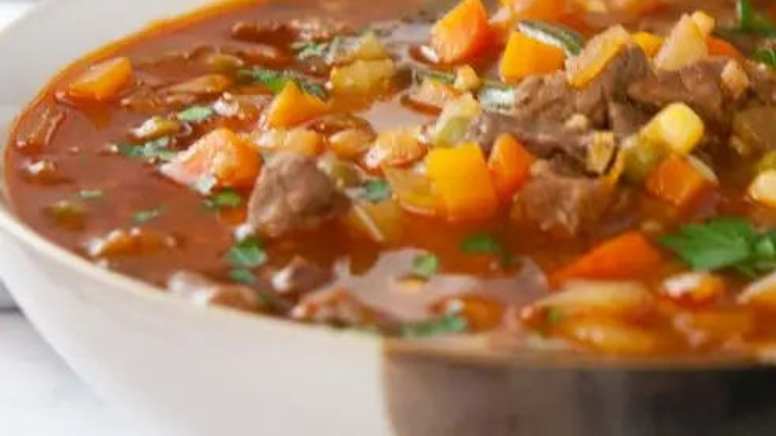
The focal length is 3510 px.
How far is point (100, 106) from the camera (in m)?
0.556
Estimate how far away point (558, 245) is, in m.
0.502
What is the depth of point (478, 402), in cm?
44.2
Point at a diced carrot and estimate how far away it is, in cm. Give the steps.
Pixel: (615, 259)
Opposite edges: (553, 275), (659, 251)
Apparent size = √((659 - 553)² + (275 - 251)²) = 109 px
True size ≈ 1.5 cm
Depth = focal length · true size / apparent size = 3510 · 1.5 / 109 = 48.3 cm
